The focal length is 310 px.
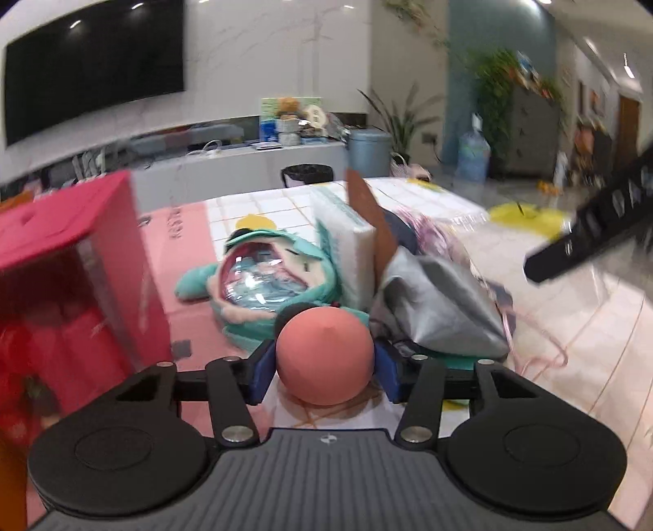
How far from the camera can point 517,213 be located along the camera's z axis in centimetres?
14.2

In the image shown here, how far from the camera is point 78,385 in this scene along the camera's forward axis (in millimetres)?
87

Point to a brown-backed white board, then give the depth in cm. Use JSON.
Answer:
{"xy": [355, 241], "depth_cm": 17.5}

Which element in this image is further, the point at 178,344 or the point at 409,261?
the point at 178,344

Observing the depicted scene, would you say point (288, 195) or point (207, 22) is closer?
point (288, 195)

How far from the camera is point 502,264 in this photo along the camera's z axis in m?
0.278

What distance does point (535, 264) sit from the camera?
0.136 meters

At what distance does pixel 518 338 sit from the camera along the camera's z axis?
0.191 metres

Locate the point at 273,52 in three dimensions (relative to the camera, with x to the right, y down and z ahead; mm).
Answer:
(-312, -1281, 1426)

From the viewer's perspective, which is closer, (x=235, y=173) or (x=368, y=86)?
(x=235, y=173)

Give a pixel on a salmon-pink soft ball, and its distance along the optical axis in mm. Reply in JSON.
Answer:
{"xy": [325, 360], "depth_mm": 120}

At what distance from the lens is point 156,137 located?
141.1cm

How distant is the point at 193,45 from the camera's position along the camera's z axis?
1.213m

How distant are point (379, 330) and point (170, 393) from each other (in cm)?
10.2

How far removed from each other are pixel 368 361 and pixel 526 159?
312.6 cm

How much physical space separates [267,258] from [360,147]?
146.0 cm

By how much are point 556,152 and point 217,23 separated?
347.4 centimetres

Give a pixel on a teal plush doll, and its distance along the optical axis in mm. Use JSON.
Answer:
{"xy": [278, 278], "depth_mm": 214}

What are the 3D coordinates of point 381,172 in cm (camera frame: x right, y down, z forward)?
(29.9, -54.1, 159.0)

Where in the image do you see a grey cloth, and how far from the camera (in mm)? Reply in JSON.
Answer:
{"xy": [441, 302], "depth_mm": 136}

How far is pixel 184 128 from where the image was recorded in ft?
4.798
